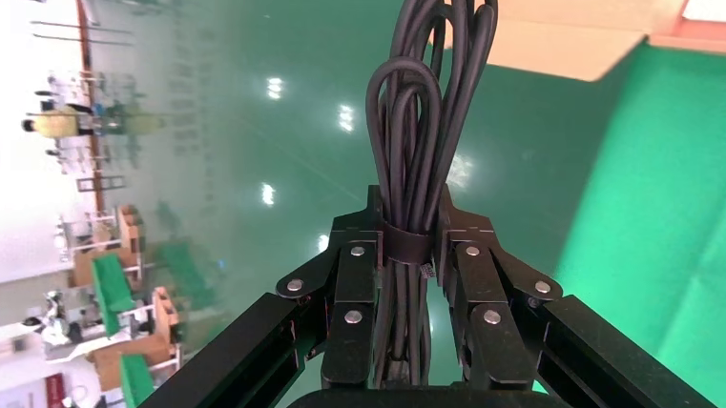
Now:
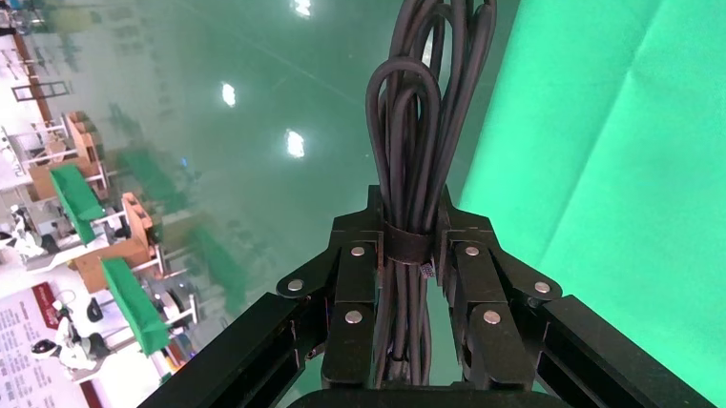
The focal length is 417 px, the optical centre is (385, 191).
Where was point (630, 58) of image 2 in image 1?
[694, 265]
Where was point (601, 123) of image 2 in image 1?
[668, 319]
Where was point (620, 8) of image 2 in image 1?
[681, 219]
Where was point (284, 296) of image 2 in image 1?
on the gripper
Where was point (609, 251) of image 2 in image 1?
out of view
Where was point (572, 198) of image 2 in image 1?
hidden
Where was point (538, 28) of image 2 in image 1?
[600, 223]
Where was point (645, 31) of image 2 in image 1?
[708, 244]
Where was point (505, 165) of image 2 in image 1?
hidden
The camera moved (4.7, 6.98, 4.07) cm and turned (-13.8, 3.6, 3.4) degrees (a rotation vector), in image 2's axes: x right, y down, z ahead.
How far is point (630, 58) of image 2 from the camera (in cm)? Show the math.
Match in image 1: (694, 265)
Lens distortion: small
Without the rotation = (694, 265) rotated by (13.8, -3.6, -3.4) degrees = (654, 146)
Parallax in y = 146 - 58 = 88 px
Pixels from centre = 146 - 191 = -45 px
Depth = (focal length × move down - pixels from centre × move ahead) / parallax = (417 × 6.98 - (-45) × 4.07) / 88 = (2910.66 - (-183.15)) / 88 = 3093.81 / 88 = 35.2 cm
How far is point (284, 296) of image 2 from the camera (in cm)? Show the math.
Match in image 1: it moves with the camera, so can't triangulate
Estimated depth ≈ 10.5 cm
